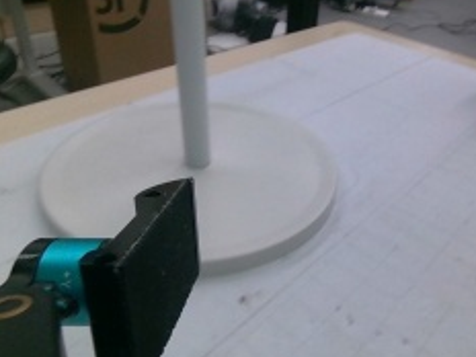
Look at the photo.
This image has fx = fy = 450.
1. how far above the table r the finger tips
12.3 cm
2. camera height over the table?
19.3 cm
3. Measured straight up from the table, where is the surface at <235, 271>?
0.0 cm
